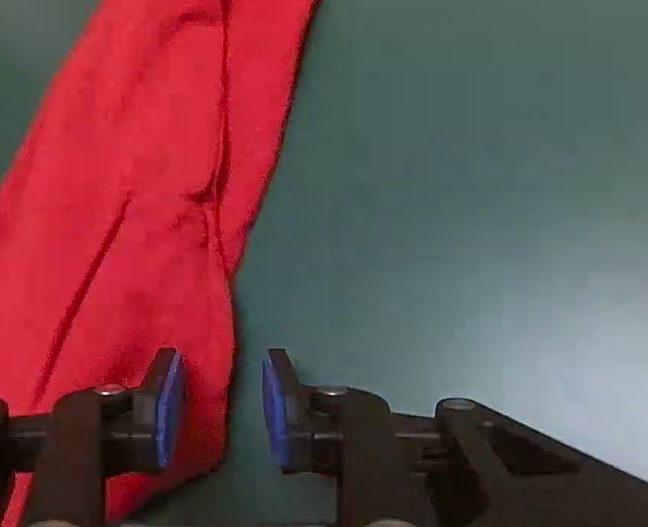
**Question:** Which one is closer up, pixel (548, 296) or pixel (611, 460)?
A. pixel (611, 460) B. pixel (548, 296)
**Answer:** A

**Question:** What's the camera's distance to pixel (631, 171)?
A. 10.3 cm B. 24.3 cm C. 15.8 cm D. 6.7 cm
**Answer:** C

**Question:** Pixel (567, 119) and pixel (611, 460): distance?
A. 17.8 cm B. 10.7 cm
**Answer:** B

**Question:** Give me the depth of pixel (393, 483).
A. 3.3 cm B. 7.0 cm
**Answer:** B

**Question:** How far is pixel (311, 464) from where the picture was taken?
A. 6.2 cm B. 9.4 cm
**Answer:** B

